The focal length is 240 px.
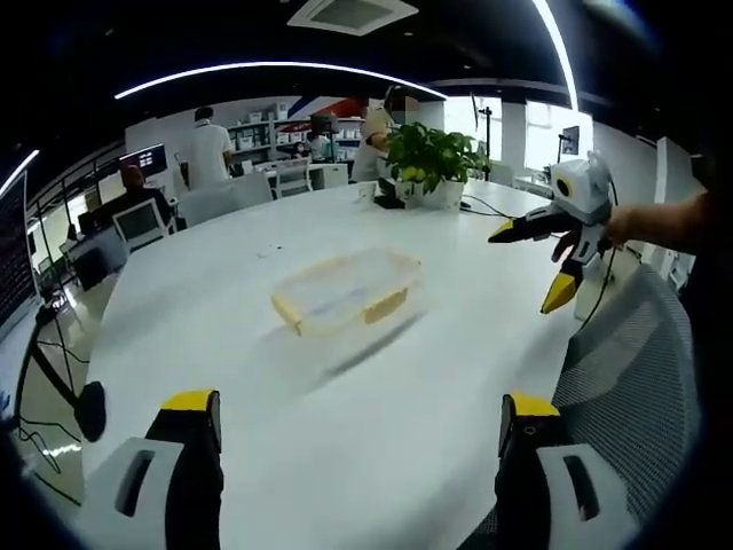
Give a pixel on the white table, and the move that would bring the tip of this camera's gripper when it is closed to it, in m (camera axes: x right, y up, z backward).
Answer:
[458, 378], offset (0.109, -0.054, -0.113)

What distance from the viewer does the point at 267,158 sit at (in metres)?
5.16

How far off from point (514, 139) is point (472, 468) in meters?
6.32

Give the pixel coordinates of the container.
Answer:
(344, 295)

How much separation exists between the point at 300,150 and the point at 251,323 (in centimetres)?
562.8

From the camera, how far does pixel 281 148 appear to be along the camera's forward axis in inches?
206.04

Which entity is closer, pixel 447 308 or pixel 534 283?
pixel 447 308

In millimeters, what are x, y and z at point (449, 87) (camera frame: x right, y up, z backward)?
(2415, 5417, -4738)

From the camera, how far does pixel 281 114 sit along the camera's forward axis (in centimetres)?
491.9

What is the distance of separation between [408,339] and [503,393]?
13.6 cm

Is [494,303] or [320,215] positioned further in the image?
[320,215]

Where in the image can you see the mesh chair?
[636,367]

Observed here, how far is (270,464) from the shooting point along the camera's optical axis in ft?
0.52

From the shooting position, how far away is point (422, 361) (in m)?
0.26

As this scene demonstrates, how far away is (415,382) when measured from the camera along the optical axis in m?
0.24

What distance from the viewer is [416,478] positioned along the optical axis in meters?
0.15

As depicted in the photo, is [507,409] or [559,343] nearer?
[507,409]

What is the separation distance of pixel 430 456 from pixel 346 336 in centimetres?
17.8

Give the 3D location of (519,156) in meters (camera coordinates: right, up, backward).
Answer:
(3.632, 2.935, -4.155)

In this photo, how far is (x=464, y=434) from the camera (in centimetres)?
17.9
